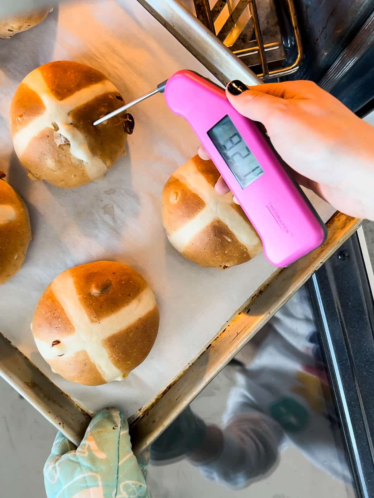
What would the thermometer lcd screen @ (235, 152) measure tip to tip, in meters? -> around 0.044 m
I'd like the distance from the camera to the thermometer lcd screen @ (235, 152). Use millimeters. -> Around 292 mm.
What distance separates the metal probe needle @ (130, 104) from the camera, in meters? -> Depth: 0.326 m.
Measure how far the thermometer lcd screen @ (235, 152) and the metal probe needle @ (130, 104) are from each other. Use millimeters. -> About 89 mm, straight-line.
